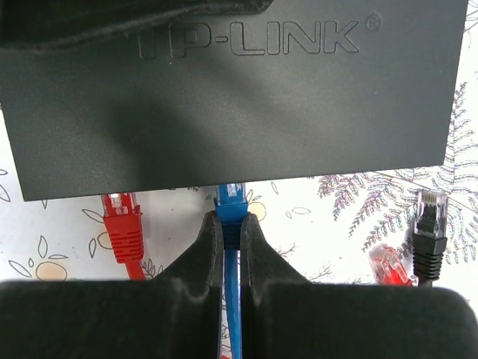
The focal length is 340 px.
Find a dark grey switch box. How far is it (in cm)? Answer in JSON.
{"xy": [333, 82], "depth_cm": 11.6}
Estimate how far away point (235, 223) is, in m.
0.136
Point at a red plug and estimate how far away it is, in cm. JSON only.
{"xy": [121, 218], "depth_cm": 13.5}
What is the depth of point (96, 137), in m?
0.112
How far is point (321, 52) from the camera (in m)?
0.112
